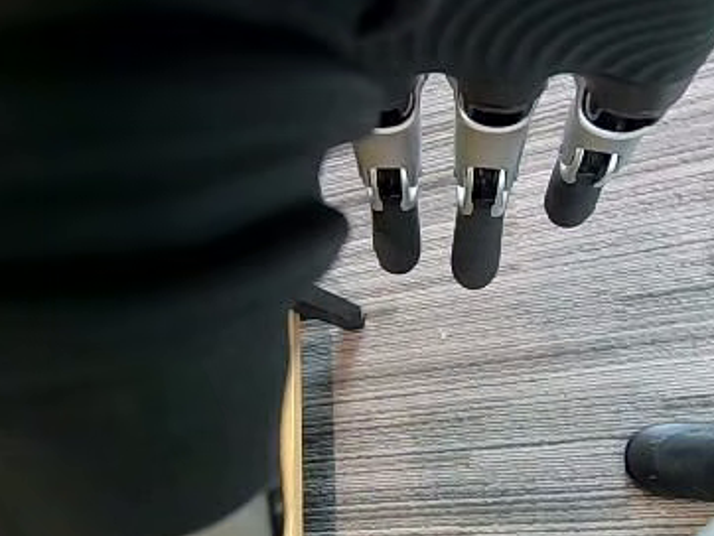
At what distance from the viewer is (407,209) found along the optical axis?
15.3cm

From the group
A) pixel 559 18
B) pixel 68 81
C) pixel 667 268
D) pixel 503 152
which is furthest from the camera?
pixel 667 268

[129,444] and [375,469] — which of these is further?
[375,469]

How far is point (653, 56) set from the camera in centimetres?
7.9

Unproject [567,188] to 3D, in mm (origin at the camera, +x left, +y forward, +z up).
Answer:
(-57, 155, 22)

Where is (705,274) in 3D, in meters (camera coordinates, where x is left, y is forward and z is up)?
(-0.314, 0.502, -0.006)

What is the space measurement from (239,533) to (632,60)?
3.05 inches

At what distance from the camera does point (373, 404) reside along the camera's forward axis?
0.625 m

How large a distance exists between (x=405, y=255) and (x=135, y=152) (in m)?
0.130

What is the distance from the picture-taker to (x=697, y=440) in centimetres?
46.3

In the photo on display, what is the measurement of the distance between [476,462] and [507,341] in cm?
12.1

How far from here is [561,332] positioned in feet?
1.803

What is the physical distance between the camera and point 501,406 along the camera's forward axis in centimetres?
56.1

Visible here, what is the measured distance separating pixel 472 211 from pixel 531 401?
1.438ft

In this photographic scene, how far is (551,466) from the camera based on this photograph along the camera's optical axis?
1.731 feet

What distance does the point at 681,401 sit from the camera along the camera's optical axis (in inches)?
19.20

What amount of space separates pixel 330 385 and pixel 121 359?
0.614 m

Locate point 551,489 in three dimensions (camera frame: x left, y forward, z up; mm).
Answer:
(-179, 523, -205)

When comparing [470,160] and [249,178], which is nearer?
[249,178]

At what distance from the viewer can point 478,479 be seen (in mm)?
557

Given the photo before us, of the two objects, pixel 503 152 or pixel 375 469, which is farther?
pixel 375 469

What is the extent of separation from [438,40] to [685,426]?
1.697 feet

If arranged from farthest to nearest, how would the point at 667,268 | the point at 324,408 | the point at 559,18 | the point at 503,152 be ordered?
1. the point at 324,408
2. the point at 667,268
3. the point at 503,152
4. the point at 559,18
